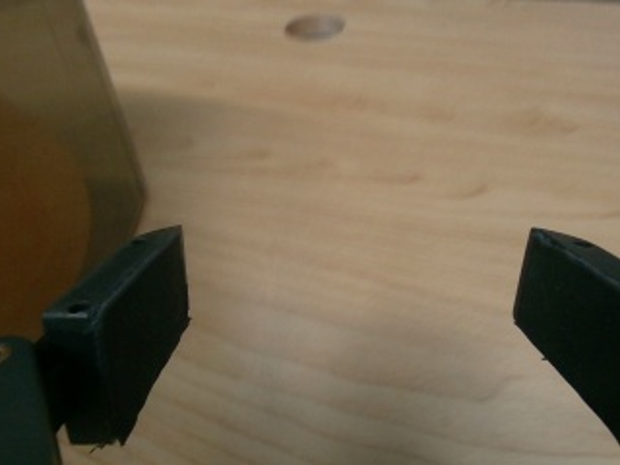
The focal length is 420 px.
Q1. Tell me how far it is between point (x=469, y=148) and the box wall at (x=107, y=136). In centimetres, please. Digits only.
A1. 18.5

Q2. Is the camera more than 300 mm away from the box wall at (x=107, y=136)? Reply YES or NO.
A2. NO

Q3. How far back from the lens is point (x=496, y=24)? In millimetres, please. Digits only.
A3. 327

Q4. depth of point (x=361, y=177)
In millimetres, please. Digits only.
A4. 223

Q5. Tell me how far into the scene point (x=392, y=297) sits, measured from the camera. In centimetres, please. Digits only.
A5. 17.4

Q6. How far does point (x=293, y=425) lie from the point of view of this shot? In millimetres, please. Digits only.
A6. 144

